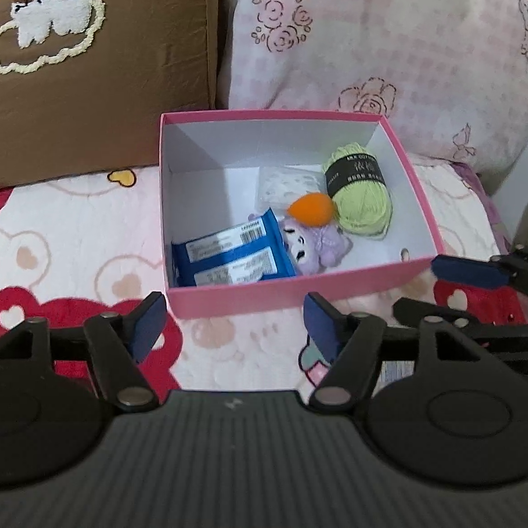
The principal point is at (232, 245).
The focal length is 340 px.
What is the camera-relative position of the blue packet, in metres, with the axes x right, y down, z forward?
(0.001, 0.041, 0.372)

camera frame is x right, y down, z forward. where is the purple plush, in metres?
(0.093, 0.027, 0.381)

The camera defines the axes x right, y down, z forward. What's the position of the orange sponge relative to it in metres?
(0.093, -0.013, 0.380)

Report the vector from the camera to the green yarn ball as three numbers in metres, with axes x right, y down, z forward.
(0.156, -0.025, 0.384)

